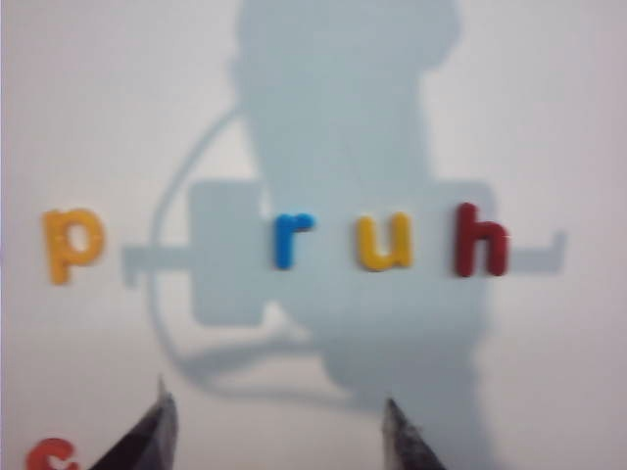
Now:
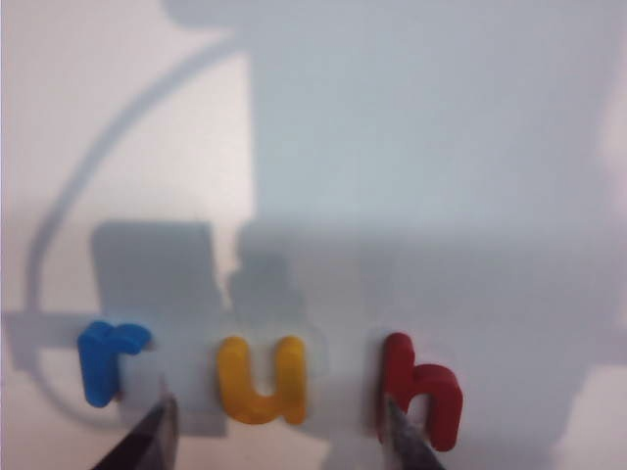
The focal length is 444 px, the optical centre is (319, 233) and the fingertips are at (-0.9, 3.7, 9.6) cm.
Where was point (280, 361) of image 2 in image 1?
[394, 225]
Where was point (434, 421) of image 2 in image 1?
[491, 256]
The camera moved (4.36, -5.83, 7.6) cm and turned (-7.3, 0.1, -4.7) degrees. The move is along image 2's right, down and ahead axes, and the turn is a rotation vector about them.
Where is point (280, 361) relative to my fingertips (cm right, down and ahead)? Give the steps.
Match in image 1: (394, 225)
Lens distortion: small
Corrected for the turn = (394, 225) rotated by (7.3, -0.1, 4.7) degrees = (397, 174)
Shift in y = 174 - 361 = -187 px
Pixels from centre = 174 - 233 = -59 px
Depth = (focal length · move down - pixels from centre · move ahead) / shift = (444 · (-5.83) - (-59) · 7.6) / (-187) = (-2588.52 - (-448.4)) / (-187) = -2140.12 / (-187) = 11.4 cm
Right of the camera = (x - centre x) · depth / focal length = (280 - 319) · 11.4 / 444 = -1.0 cm
Down from the camera = (y - centre y) · depth / focal length = (361 - 233) · 11.4 / 444 = 3.3 cm
From the fingertips = (right, down, depth) - fingertips = (-1.0, 3.3, 11.4) - (-0.9, 3.7, 9.6) = (-0.1, -0.4, 1.8) cm
Would the fingertips close on that exact spot? no
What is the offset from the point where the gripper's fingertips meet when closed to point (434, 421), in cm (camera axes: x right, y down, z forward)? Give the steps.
Match in image 1: (491, 256)
Lens distortion: small
Corrected for the turn = (491, 256) rotated by (7.3, -0.1, 4.7) degrees = (490, 213)
Shift in y = 213 - 421 = -208 px
Pixels from centre = 213 - 233 = -20 px
Depth = (focal length · move down - pixels from centre · move ahead) / shift = (444 · (-5.83) - (-20) · 7.6) / (-208) = (-2588.52 - (-152)) / (-208) = -2436.52 / (-208) = 11.7 cm
Right of the camera = (x - centre x) · depth / focal length = (434 - 319) · 11.7 / 444 = 3.0 cm
Down from the camera = (y - centre y) · depth / focal length = (421 - 233) · 11.7 / 444 = 5.0 cm
From the fingertips = (right, down, depth) - fingertips = (3.0, 5.0, 11.7) - (-0.9, 3.7, 9.6) = (3.9, 1.3, 2.1) cm
Would the fingertips close on that exact spot? no
